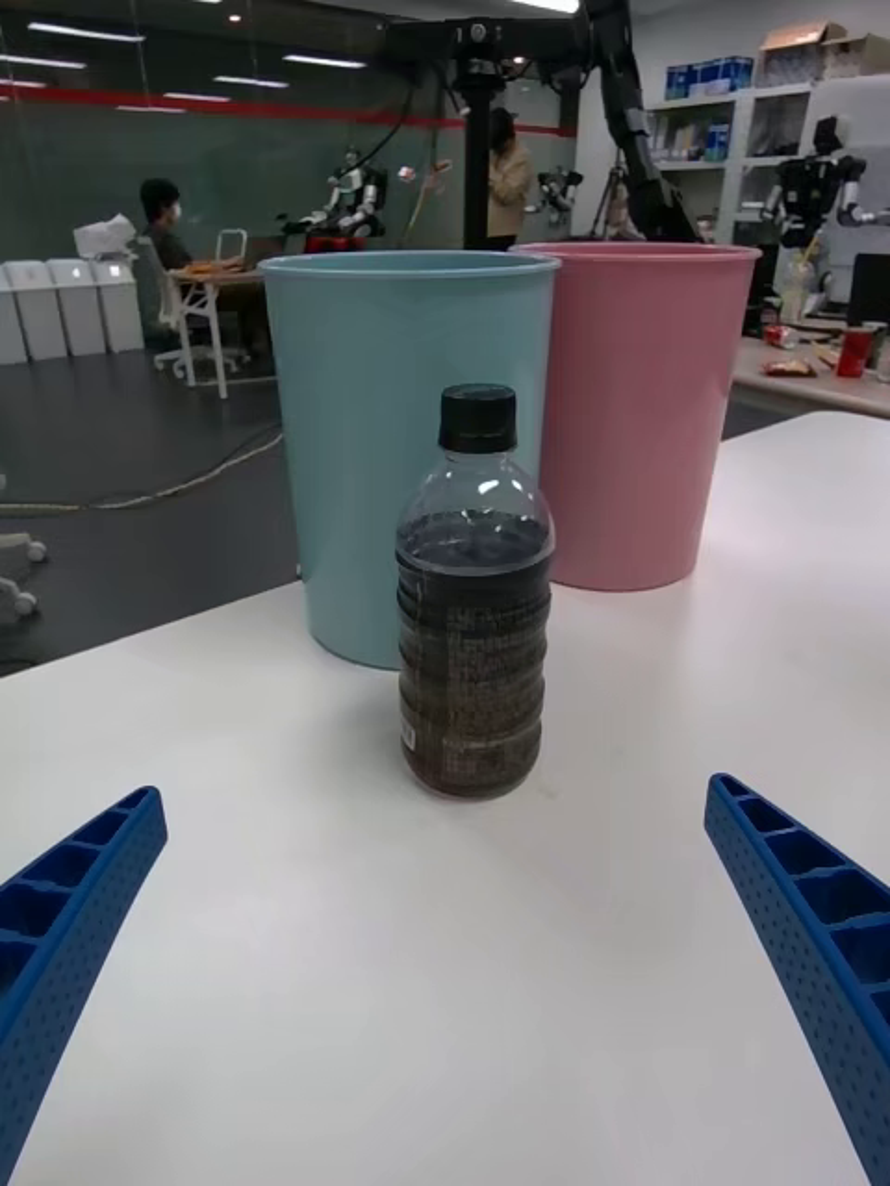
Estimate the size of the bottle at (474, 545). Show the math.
Real size ≈ 18.5 cm
Edge pixels: (474, 386), (474, 799)
Apparent size = 799 − 386 = 413 px
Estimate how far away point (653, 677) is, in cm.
43.0
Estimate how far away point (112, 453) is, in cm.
372.2
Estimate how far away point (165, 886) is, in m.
0.298
